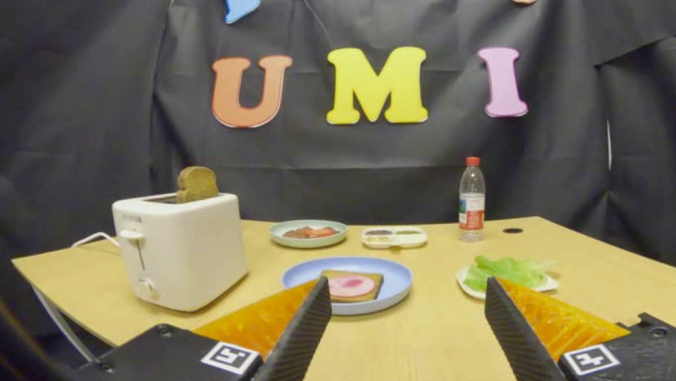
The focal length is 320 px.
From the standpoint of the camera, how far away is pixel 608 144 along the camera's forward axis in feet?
2.88

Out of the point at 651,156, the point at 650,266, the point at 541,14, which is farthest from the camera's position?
the point at 541,14

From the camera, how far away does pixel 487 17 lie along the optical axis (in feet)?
3.15

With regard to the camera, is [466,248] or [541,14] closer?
[466,248]

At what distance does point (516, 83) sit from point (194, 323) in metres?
1.24

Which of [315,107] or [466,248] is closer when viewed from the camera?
[466,248]

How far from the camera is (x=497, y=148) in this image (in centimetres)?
102.8

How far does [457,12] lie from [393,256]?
3.476ft

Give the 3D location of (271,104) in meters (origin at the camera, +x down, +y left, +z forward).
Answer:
(-0.344, 0.255, 1.125)

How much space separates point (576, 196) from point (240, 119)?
130.6 centimetres

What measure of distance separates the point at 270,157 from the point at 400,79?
22.28 inches

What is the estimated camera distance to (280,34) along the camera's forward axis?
3.637 feet

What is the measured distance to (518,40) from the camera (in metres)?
0.94

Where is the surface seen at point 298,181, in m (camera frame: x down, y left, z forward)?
(-0.032, 0.139, 1.123)

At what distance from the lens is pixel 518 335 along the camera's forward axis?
92 mm

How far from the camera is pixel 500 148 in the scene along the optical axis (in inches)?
40.40

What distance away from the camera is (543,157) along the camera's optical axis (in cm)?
99.0
